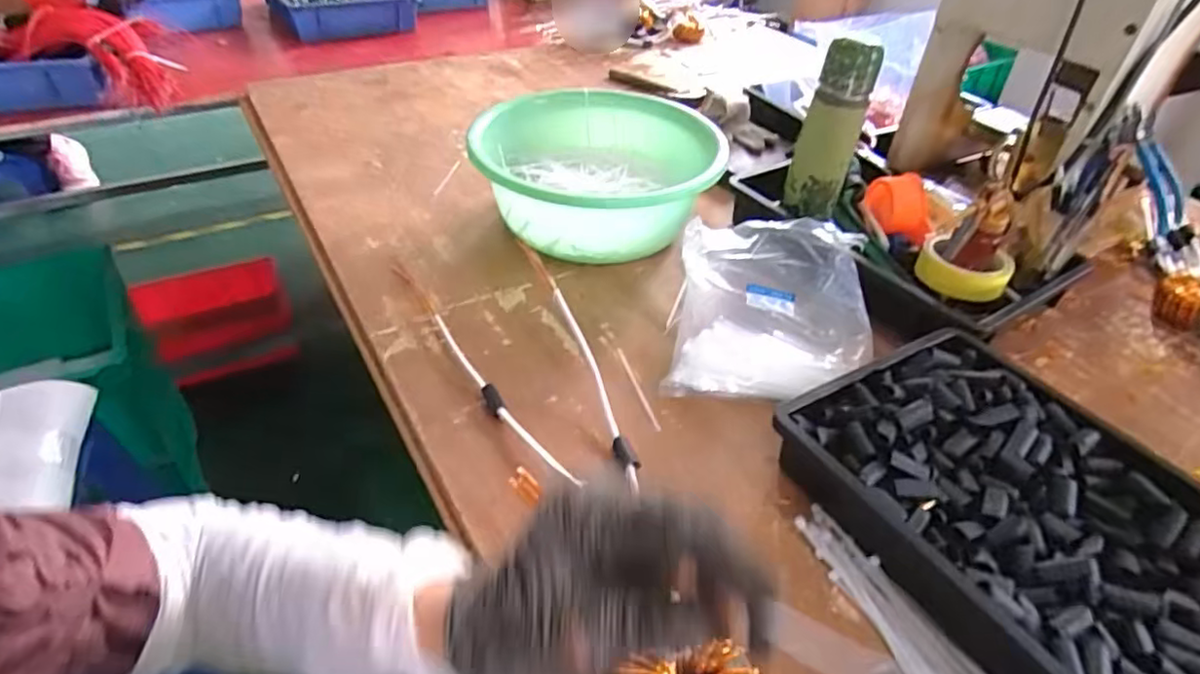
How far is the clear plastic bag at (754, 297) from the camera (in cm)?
68.0
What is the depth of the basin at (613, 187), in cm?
83.8
